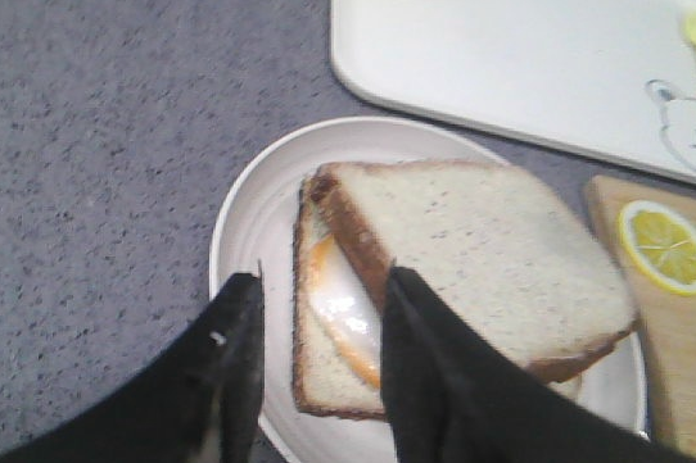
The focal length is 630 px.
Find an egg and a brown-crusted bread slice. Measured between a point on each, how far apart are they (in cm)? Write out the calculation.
Egg: pixel (339, 300), depth ≈ 25.8 cm
Brown-crusted bread slice: pixel (491, 237), depth ≈ 27.6 cm
Offset in the image plane ≈ 7.1 cm
Depth offset = 27.6 - 25.8 = 1.8 cm
Distance = √(offset in the image plane² + depth offset²) = √(7.1² + 1.8²) = 7.3 cm
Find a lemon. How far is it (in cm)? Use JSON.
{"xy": [664, 244], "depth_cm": 34.8}
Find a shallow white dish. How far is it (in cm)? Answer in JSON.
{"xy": [344, 458], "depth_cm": 24.5}
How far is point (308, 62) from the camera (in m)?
0.378
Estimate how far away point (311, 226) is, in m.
0.280
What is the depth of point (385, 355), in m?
0.115
